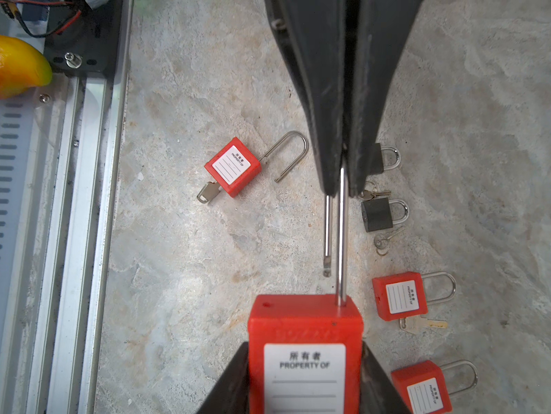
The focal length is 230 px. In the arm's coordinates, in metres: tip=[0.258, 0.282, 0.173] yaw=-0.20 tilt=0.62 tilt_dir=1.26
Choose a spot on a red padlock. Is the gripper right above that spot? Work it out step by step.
Red padlock: at (399, 294)
Where the gripper would land: (295, 355)
Gap right in the image ≈ 0.117 m
Gap up in the image ≈ 0.002 m
Image right, in the arm's axes = (cos(yaw), sin(yaw)) = (cos(-0.20), sin(-0.20)) = (0.980, -0.199)
Image up, in the arm's axes = (-sin(yaw), cos(yaw)) = (0.199, 0.980)
Move = gap right · image right + gap up · image up = 0.117 · (0.980, -0.199) + 0.002 · (0.199, 0.980) = (0.115, -0.021) m
Goal = tip + move = (0.258, 0.282) + (0.115, -0.021) = (0.373, 0.261) m
Distance to move = √(0.115² + (-0.021)²) = 0.117 m
Lined up (within 0.02 m)? 0.117 ≥ 0.02, so no
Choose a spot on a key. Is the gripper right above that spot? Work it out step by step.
Key: at (413, 324)
Where the gripper would land: (295, 355)
Gap right in the image ≈ 0.141 m
Gap up in the image ≈ -0.030 m (measured parallel to the ground, though from here the point appears above the landing spot)
Image right, in the arm's axes = (cos(yaw), sin(yaw)) = (cos(-0.20), sin(-0.20)) = (0.980, -0.199)
Image up, in the arm's axes = (-sin(yaw), cos(yaw)) = (0.199, 0.980)
Move = gap right · image right + gap up · image up = 0.141 · (0.980, -0.199) + (-0.030) · (0.199, 0.980) = (0.132, -0.057) m
Goal = tip + move = (0.258, 0.282) + (0.132, -0.057) = (0.390, 0.225) m
Distance to move = √(0.132² + (-0.057)²) = 0.144 m
Lined up (within 0.02 m)? 0.144 ≥ 0.02, so no
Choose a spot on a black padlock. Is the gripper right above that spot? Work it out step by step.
Black padlock: at (376, 213)
Where the gripper would land: (295, 355)
Gap right in the image ≈ 0.100 m
Gap up in the image ≈ 0.080 m
Image right, in the arm's axes = (cos(yaw), sin(yaw)) = (cos(-0.20), sin(-0.20)) = (0.980, -0.199)
Image up, in the arm's axes = (-sin(yaw), cos(yaw)) = (0.199, 0.980)
Move = gap right · image right + gap up · image up = 0.100 · (0.980, -0.199) + 0.080 · (0.199, 0.980) = (0.114, 0.058) m
Goal = tip + move = (0.258, 0.282) + (0.114, 0.058) = (0.372, 0.340) m
Distance to move = √(0.114² + 0.058²) = 0.128 m
Lined up (within 0.02 m)? 0.128 ≥ 0.02, so no
